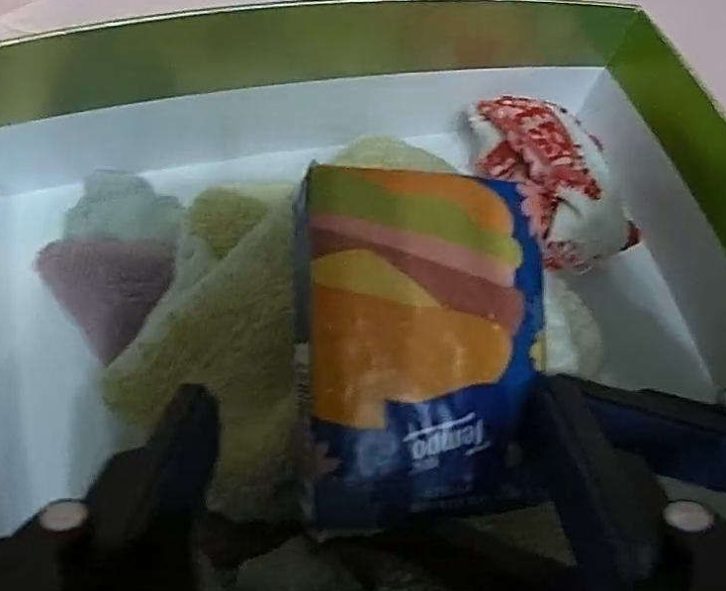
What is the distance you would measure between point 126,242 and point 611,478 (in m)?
0.160

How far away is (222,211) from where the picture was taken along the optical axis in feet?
0.564

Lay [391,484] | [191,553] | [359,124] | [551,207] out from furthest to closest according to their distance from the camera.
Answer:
[359,124], [551,207], [391,484], [191,553]

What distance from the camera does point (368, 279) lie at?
11.5 centimetres

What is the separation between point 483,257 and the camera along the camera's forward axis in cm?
12.0

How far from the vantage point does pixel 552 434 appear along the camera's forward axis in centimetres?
10.0

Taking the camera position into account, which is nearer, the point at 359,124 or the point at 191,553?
the point at 191,553

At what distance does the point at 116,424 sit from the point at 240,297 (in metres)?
0.067

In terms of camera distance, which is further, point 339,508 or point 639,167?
point 639,167

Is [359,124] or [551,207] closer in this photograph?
[551,207]

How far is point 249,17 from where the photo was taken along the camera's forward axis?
0.537 feet

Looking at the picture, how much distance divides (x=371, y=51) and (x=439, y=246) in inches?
4.04

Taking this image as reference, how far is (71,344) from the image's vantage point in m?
0.176

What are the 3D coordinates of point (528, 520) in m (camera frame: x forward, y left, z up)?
(0.129, -0.037, -0.052)

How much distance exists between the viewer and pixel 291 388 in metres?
0.134

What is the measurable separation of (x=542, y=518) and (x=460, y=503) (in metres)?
0.030

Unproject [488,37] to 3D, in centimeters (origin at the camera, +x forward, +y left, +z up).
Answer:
(20.1, -4.5, 9.2)

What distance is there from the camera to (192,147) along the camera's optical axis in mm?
204

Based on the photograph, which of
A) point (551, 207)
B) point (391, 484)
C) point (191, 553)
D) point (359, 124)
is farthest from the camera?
point (359, 124)

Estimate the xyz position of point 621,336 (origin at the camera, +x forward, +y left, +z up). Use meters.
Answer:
(0.214, -0.097, -0.017)

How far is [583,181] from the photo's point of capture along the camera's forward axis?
0.190 metres

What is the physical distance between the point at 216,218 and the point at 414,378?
0.086 m
